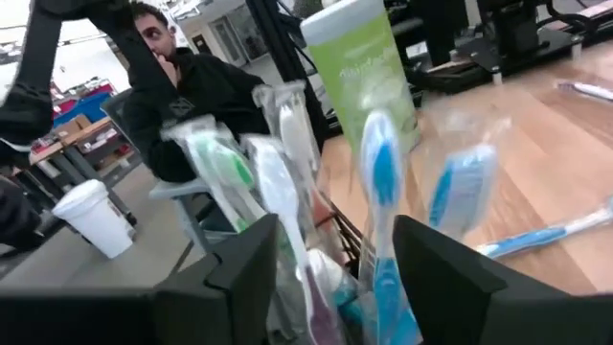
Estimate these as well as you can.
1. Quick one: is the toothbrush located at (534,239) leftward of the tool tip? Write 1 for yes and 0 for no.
0
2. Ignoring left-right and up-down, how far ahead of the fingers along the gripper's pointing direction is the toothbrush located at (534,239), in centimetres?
11.4
